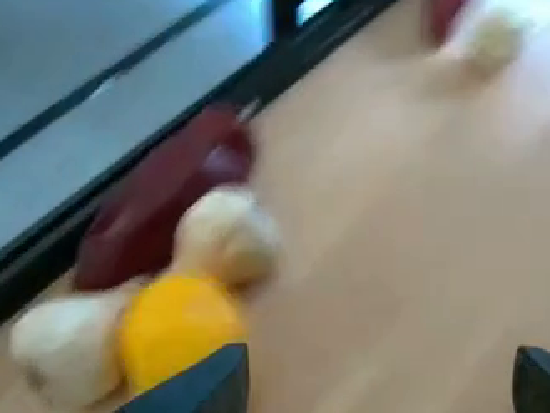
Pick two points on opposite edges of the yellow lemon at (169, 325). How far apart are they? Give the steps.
True span ≈ 4.8 cm
Endpoints: (119, 352), (229, 295)
Span in the image = sqrt((229 - 119)^2 + (352 - 295)^2) = 124 px
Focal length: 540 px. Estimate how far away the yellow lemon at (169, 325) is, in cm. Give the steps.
Distance from the camera = focal length * true span / span in the image = 540 * 4.8 / 124 = 20.9 cm
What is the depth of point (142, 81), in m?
1.699
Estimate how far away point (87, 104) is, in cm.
164.1
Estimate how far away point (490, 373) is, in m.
0.239
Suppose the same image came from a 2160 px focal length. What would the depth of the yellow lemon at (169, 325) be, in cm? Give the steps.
Distance from the camera = focal length * true span / span in the image = 2160 * 4.8 / 124 = 83.6 cm
